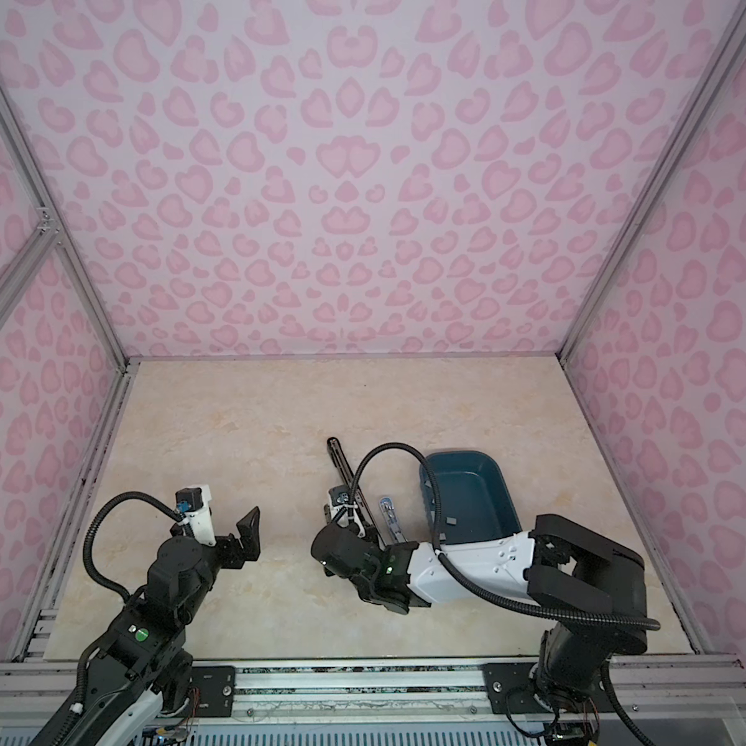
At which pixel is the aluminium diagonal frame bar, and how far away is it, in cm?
(13, 279), 81.5 cm
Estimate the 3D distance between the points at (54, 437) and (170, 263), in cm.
45.4
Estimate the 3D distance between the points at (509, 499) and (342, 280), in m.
0.601
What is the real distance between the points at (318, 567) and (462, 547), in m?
0.386
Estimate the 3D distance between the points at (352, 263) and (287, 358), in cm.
31.8
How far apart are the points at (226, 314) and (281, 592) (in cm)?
66.7
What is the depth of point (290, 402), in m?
1.139
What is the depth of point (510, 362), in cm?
122.4
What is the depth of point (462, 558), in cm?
55.5
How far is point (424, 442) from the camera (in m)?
1.063
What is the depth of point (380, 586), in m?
0.632
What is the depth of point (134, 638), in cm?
57.5
